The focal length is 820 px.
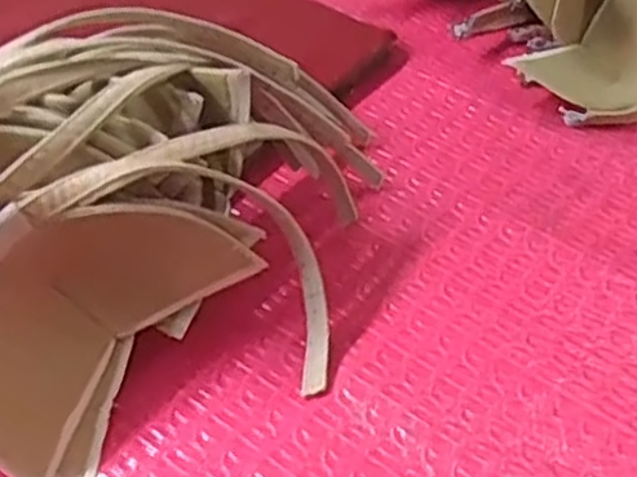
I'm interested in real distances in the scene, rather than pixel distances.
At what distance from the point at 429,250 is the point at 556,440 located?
12.9cm

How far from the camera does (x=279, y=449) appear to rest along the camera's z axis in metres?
0.366

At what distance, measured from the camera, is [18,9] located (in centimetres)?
60.4

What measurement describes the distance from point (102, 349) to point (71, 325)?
0.055ft

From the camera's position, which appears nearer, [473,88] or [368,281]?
[368,281]

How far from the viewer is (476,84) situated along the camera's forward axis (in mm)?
543

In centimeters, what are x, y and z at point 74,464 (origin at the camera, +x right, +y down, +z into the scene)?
(-9.9, 9.4, 36.6)

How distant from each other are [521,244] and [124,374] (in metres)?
0.209

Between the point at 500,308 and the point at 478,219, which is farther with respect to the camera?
the point at 478,219

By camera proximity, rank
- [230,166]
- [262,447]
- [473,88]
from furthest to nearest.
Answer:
[473,88], [230,166], [262,447]

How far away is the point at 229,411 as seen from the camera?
0.382m

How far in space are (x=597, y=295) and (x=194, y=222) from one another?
0.667 feet

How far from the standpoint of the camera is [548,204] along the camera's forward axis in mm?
460

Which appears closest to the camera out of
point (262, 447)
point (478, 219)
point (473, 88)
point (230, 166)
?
point (262, 447)

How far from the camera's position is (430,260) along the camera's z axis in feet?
1.432

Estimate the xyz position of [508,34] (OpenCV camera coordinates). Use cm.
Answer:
(13.7, -14.7, 57.7)

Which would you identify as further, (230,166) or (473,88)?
(473,88)

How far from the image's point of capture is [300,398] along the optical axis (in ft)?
1.253

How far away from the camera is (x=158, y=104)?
0.385 m

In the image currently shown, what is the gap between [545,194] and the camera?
46.6cm

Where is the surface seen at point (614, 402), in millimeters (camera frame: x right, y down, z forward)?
(136, 76, 364)

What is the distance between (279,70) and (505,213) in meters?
0.147

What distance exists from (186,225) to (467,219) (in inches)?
6.44
